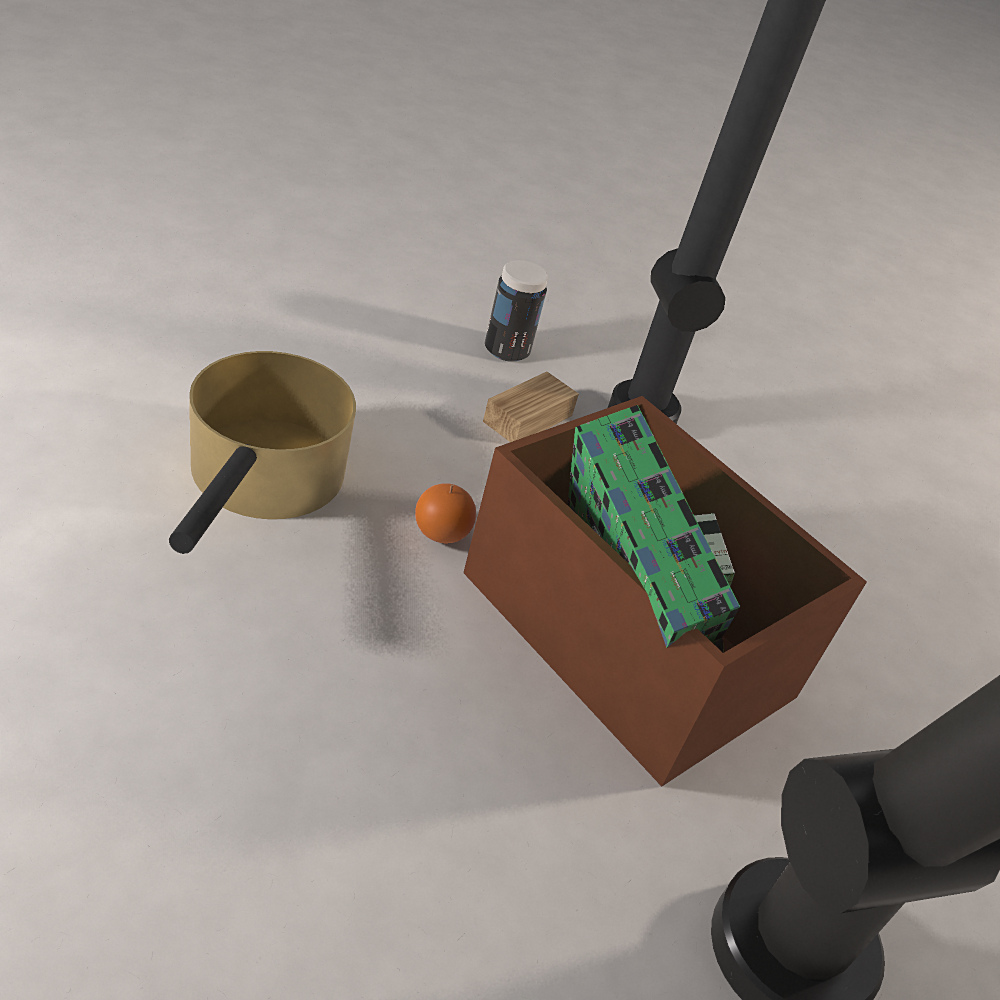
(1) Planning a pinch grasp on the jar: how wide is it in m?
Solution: 0.06 m
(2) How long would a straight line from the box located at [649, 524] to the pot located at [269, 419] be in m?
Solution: 0.52 m
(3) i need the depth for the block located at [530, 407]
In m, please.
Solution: 1.31 m
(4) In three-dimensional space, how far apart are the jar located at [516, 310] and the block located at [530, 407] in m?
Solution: 0.15 m
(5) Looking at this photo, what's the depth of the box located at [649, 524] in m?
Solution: 0.92 m
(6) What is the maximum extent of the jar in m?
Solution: 0.13 m
